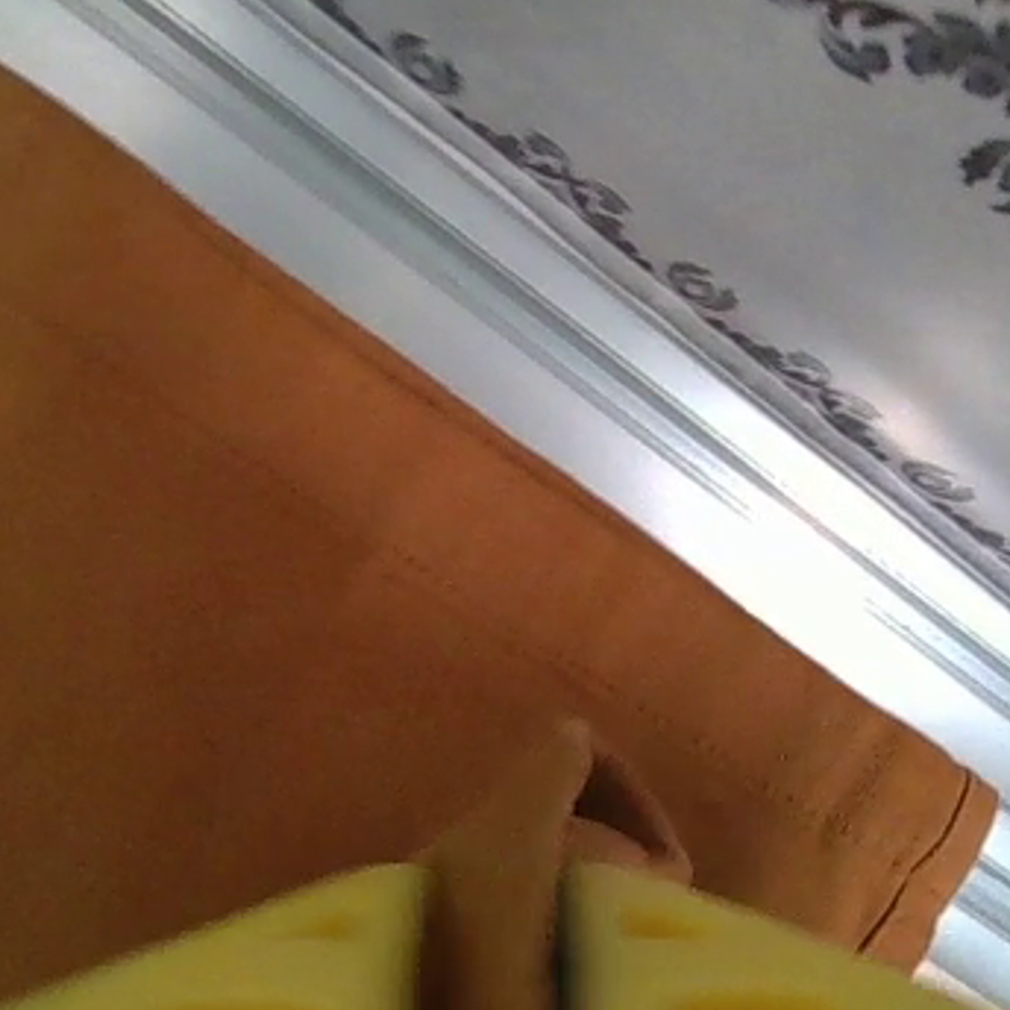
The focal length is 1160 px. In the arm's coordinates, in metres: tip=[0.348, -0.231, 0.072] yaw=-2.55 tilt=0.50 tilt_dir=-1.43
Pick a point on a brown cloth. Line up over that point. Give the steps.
Brown cloth: at (48, 603)
Where the gripper would land: (495, 921)
Offset right in the image ≈ -0.041 m
Offset up in the image ≈ 0.022 m
Image right, in the arm's axes = (cos(yaw), sin(yaw)) = (cos(-2.55), sin(-2.55)) = (-0.830, -0.558)
Image up, in the arm's axes = (-sin(yaw), cos(yaw)) = (0.558, -0.830)
Move = offset right * image right + offset up * image up = -0.041 * (-0.830, -0.558) + 0.022 * (0.558, -0.830) = (0.046, 0.005) m
Target = tip + move = (0.348, -0.231) + (0.046, 0.005) = (0.394, -0.226) m
Length of the move = sqrt(0.046^2 + 0.005^2) = 0.046 m
Lined up before moving (within 0.02 m)? 0.046 >= 0.02, so no
